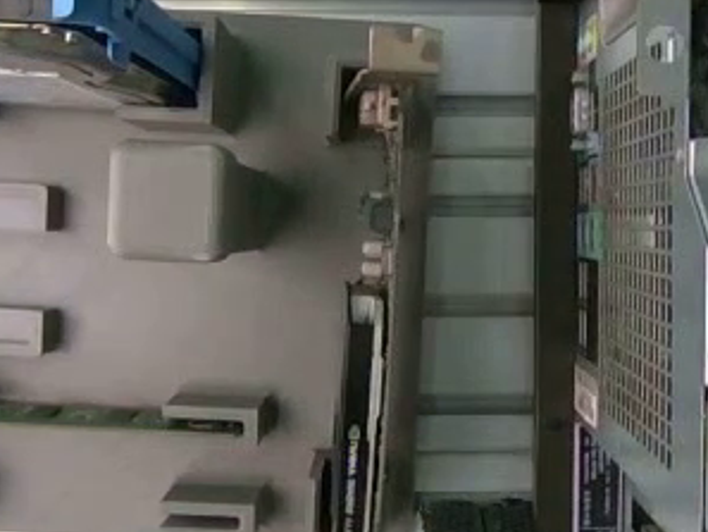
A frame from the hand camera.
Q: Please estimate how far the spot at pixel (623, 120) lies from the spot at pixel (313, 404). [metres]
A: 0.167
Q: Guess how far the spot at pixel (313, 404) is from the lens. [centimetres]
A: 37.3
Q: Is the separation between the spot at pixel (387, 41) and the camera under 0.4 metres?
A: Yes.
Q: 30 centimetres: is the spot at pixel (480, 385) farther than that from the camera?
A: Yes.
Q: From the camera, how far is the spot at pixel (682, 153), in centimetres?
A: 21.8
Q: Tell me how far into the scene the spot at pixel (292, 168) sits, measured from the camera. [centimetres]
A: 36.8
